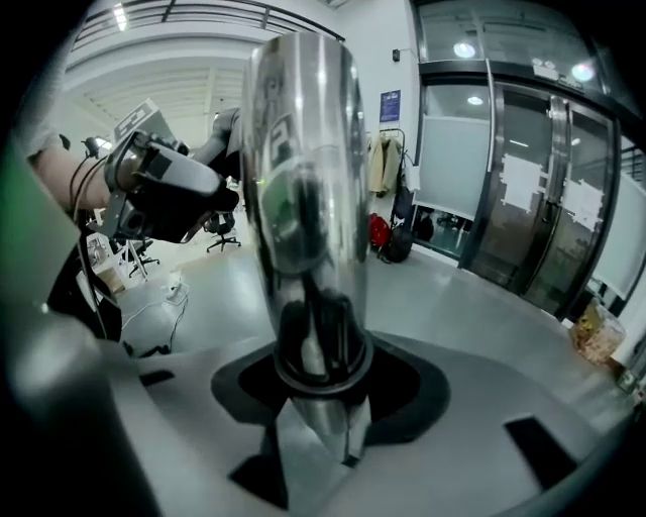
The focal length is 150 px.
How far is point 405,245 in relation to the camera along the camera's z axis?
5.607ft

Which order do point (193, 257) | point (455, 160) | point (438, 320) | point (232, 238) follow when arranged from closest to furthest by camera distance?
1. point (438, 320)
2. point (455, 160)
3. point (193, 257)
4. point (232, 238)

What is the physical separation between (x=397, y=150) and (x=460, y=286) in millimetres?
1678

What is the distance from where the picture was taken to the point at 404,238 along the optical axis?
1.691 m

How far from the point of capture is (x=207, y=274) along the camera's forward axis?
1.473 meters

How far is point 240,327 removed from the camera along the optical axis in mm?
897

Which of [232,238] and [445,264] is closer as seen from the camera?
[445,264]

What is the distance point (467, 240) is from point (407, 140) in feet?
4.969

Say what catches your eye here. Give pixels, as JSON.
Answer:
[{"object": "shiny wand", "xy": [302, 181]}]

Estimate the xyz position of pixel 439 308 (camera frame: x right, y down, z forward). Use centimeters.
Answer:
(98.2, 47.0, 113.4)

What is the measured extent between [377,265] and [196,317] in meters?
1.823

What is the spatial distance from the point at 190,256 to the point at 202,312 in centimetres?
192.6

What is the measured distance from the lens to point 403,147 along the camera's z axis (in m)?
1.445

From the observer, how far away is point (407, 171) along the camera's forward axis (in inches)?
57.58

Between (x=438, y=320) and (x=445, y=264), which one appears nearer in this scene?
(x=438, y=320)

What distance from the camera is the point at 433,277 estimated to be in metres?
1.549

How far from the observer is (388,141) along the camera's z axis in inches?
56.61

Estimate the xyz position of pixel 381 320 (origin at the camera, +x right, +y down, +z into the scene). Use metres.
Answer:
(0.386, 0.480, 1.039)
